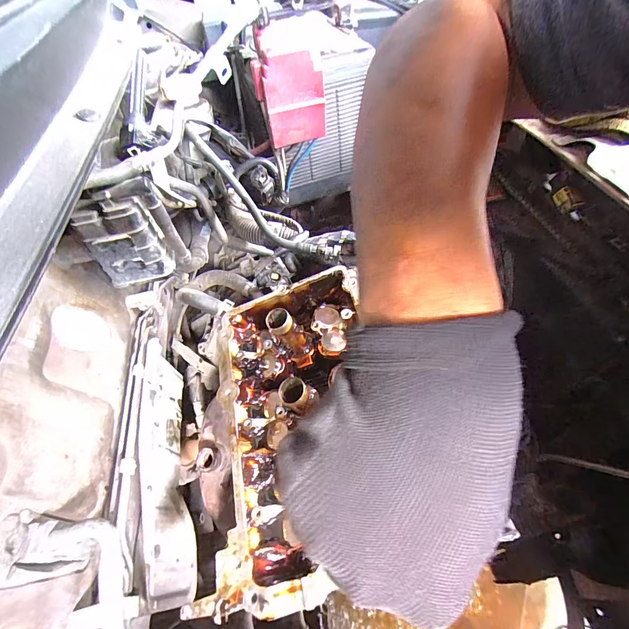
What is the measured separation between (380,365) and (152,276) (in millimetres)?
402

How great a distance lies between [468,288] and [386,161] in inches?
2.93

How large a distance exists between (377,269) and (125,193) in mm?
344

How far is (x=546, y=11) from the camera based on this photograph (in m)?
0.16

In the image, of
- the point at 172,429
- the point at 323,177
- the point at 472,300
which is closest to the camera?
the point at 472,300

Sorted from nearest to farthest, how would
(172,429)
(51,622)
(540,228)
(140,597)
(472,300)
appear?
(472,300)
(51,622)
(140,597)
(540,228)
(172,429)

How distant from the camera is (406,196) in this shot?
144mm

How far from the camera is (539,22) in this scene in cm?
16.4

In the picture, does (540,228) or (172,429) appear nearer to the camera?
(540,228)

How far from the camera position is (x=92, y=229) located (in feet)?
1.24

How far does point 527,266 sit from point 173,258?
486 mm

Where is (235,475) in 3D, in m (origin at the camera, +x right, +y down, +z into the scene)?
(-0.077, 0.157, 0.327)

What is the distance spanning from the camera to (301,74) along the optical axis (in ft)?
1.29

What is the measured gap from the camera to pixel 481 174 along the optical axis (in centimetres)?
16.8

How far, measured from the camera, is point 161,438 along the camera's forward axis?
47.2 centimetres

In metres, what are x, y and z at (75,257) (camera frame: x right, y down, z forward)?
(-0.298, -0.071, 0.418)

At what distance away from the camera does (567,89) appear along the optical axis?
0.577ft

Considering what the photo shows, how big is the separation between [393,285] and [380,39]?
0.81m

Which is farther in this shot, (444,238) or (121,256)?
(121,256)

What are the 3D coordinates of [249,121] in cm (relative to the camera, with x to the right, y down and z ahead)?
(-13.0, -38.6, 67.2)

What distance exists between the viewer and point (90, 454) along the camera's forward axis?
14.16 inches

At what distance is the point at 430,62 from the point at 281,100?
297mm

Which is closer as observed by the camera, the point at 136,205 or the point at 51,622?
the point at 51,622
